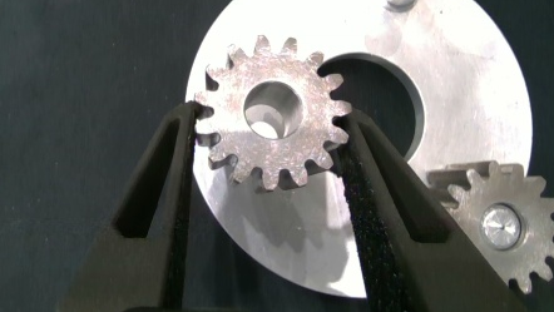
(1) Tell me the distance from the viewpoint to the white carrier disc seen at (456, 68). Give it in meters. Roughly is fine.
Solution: 0.17 meters
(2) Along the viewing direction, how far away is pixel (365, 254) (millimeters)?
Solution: 99 millimeters
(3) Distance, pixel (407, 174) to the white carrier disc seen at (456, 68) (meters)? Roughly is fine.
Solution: 0.09 meters
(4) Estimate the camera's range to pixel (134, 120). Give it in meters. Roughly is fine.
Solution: 0.16 meters
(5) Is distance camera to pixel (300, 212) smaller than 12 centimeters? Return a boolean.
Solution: False
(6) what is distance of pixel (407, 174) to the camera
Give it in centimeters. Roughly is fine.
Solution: 10 centimeters
